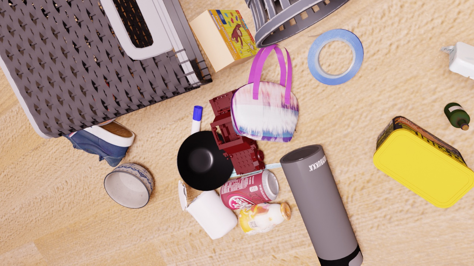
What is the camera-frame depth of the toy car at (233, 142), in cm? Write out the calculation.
Opposite edges: (218, 95), (252, 172)
Actual size across the line of sight ≈ 16.6 cm
Apparent size = √((252 - 218)² + (172 - 95)²) = 84 px
Focal length ≈ 340 px
Depth = focal length × actual size / apparent size = 340 × 16.6 / 84 = 67.2 cm
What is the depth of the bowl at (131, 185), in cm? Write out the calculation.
Opposite edges: (103, 185), (153, 185)
Actual size across the line of sight ≈ 12.1 cm
Apparent size = 153 - 103 = 50 px
Depth = focal length × actual size / apparent size = 340 × 12.1 / 50 = 82.3 cm
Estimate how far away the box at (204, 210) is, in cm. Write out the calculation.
Opposite edges: (179, 181), (229, 231)
Actual size across the line of sight ≈ 15.8 cm
Apparent size = √((229 - 179)² + (231 - 181)²) = 71 px
Depth = focal length × actual size / apparent size = 340 × 15.8 / 71 = 75.7 cm
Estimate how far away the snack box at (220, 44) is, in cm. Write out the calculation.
Opposite edges: (208, 9), (238, 64)
Actual size across the line of sight ≈ 10.8 cm
Apparent size = √((238 - 208)² + (64 - 9)²) = 63 px
Depth = focal length × actual size / apparent size = 340 × 10.8 / 63 = 58.3 cm
